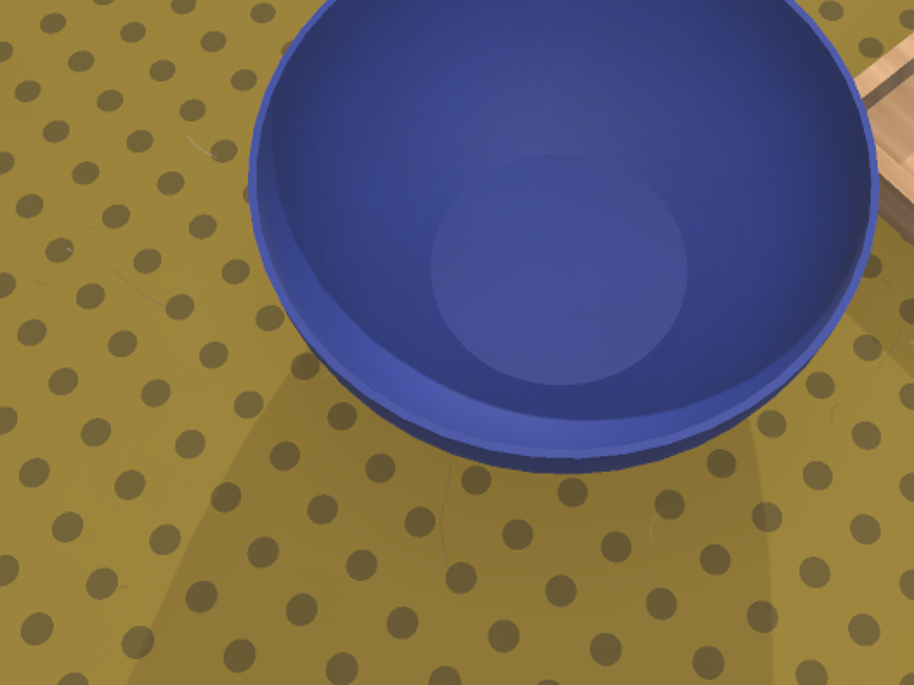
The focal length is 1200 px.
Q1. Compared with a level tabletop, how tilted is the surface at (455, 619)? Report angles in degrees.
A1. 0 deg

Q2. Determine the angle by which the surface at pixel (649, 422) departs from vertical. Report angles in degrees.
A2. 43 deg

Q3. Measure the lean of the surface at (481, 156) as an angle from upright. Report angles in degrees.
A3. 54 deg

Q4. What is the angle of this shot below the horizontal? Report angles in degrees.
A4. 68 deg

